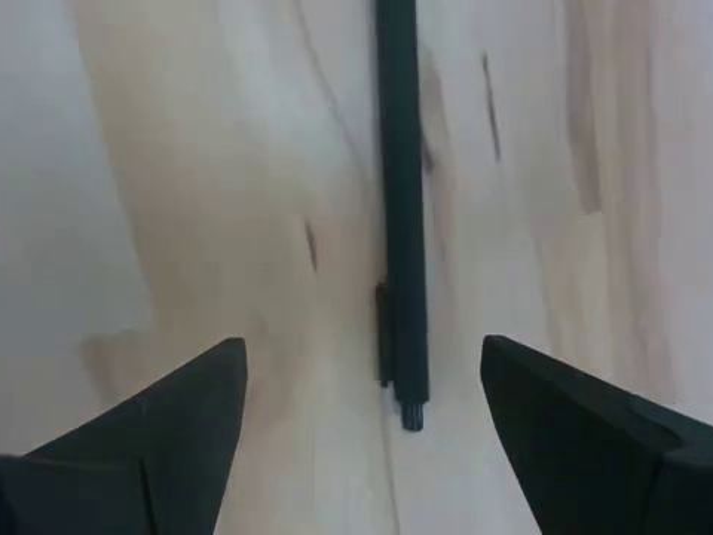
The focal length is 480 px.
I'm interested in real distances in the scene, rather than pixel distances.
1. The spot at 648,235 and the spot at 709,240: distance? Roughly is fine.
Somewhere around 2 cm.
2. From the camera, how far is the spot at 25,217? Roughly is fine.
Roughly 11 cm.
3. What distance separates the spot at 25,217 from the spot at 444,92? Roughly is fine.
Estimated: 11 cm.
